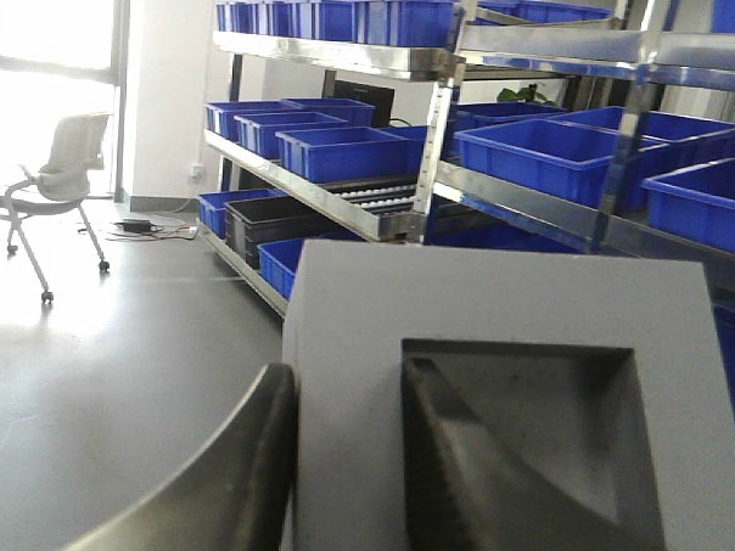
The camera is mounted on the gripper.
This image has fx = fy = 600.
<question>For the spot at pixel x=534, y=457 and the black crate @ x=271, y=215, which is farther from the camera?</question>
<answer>The black crate @ x=271, y=215 is further away.</answer>
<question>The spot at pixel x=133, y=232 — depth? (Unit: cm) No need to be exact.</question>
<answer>Close to 377 centimeters.</answer>
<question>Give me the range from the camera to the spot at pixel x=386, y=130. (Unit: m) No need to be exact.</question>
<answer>It's 2.72 meters away.</answer>
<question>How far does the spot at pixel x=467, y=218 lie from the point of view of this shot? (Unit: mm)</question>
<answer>I'd estimate 2152 millimeters.</answer>
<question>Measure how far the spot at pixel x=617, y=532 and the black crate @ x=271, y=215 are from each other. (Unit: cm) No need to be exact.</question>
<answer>Close to 301 centimeters.</answer>
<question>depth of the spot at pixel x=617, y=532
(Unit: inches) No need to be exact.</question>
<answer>About 3 inches from the camera.</answer>
